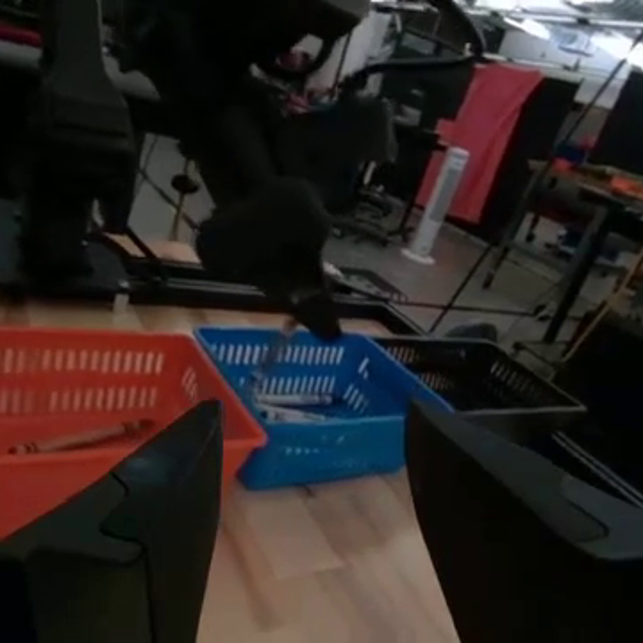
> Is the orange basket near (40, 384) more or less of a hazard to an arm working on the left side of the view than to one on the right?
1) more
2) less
1)
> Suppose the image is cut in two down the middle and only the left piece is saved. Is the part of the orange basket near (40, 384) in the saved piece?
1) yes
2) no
1)
